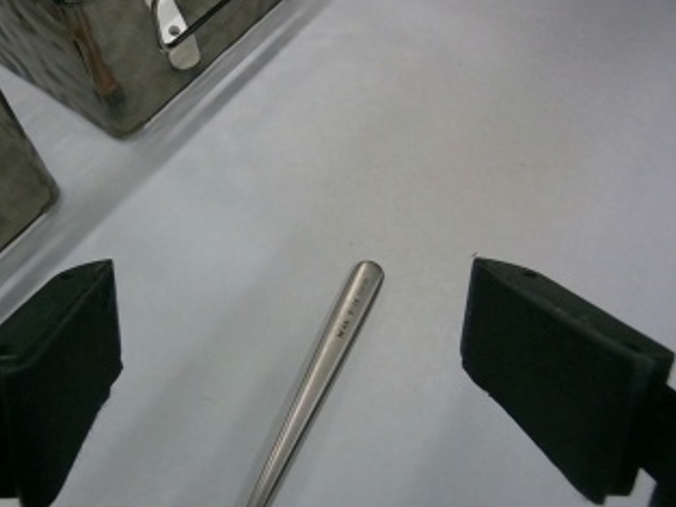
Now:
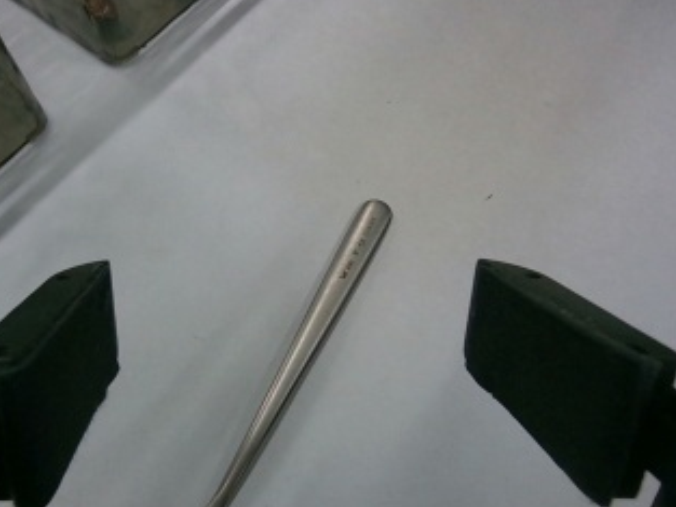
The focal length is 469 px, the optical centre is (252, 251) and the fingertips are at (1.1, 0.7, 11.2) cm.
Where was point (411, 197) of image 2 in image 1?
[401, 257]
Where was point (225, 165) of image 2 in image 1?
[226, 230]
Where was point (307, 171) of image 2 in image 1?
[303, 235]
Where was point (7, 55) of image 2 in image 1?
[26, 139]
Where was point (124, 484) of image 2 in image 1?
out of view
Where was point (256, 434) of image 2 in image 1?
[270, 477]
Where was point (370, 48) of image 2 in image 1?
[357, 117]
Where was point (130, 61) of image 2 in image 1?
[136, 134]
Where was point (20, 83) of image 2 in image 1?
[36, 161]
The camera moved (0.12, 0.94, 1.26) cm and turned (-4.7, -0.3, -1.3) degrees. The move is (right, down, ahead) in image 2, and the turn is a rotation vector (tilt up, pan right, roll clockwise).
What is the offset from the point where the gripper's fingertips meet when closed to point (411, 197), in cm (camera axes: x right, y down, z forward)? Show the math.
Match in image 1: (401, 257)
Lens distortion: small
Without the rotation = (401, 257) rotated by (4.7, 0.3, 1.3) degrees = (404, 222)
Shift in y = 222 - 197 = 25 px
Pixels from centre = 222 - 251 = -29 px
Depth = (focal length * move down - pixels from centre * move ahead) / shift = (469 * 0.94 - (-29) * 1.26) / 25 = (440.86 - (-36.54)) / 25 = 477.4 / 25 = 19.1 cm
Right of the camera = (x - centre x) * depth / focal length = (411 - 252) * 19.1 / 469 = 6.5 cm
Down from the camera = (y - centre y) * depth / focal length = (197 - 251) * 19.1 / 469 = -2.2 cm
Offset = (right, down, depth) - fingertips = (6.5, -2.2, 19.1) - (1.1, 0.7, 11.2) = (5.4, -2.9, 7.9) cm
Between the fingers? no
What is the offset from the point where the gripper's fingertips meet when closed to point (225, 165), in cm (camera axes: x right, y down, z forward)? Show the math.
Match in image 1: (226, 230)
Lens distortion: small
Without the rotation = (226, 230) rotated by (4.7, 0.3, 1.3) degrees = (229, 191)
Shift in y = 191 - 165 = 26 px
Pixels from centre = 191 - 251 = -60 px
Depth = (focal length * move down - pixels from centre * move ahead) / shift = (469 * 0.94 - (-60) * 1.26) / 26 = (440.86 - (-75.6)) / 26 = 516.46 / 26 = 19.9 cm
Right of the camera = (x - centre x) * depth / focal length = (225 - 252) * 19.9 / 469 = -1.1 cm
Down from the camera = (y - centre y) * depth / focal length = (165 - 251) * 19.9 / 469 = -3.6 cm
Offset = (right, down, depth) - fingertips = (-1.1, -3.6, 19.9) - (1.1, 0.7, 11.2) = (-2.2, -4.3, 8.7) cm
Between the fingers? no
